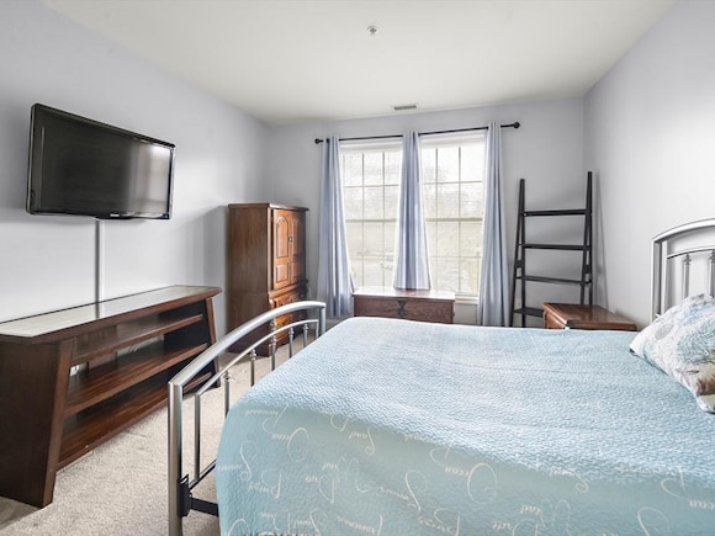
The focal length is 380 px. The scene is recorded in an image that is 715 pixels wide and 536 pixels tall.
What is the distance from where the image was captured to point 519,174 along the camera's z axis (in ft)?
13.0

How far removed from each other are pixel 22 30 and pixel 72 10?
1.03 feet

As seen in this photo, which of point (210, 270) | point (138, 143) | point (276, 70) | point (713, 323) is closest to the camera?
point (713, 323)

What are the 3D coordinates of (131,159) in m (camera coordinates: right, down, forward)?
(-1.55, -0.75, 2.62)

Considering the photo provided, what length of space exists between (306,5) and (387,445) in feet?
7.88

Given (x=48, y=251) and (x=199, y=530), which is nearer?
(x=199, y=530)

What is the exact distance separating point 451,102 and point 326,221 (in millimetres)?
1823

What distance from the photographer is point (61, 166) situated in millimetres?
2141

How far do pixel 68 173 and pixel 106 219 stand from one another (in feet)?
1.59

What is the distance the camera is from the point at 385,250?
14.6 feet

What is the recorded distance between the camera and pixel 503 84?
3.44 metres

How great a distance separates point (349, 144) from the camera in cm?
439

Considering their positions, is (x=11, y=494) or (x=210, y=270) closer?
(x=11, y=494)

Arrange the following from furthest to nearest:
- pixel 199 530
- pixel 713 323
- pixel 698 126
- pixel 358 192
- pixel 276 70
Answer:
pixel 358 192
pixel 276 70
pixel 698 126
pixel 199 530
pixel 713 323

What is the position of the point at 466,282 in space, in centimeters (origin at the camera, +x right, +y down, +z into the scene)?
(120, 16, 420)

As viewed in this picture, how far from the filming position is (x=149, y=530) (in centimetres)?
161

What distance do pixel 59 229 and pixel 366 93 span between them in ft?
8.91

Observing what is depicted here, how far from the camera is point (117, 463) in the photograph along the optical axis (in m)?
2.06

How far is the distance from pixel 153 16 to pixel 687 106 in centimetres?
318

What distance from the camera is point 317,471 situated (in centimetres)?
106

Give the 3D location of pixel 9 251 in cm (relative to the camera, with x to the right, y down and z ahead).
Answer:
(-189, -9, 206)

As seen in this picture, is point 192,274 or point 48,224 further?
point 192,274

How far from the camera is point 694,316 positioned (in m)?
1.54
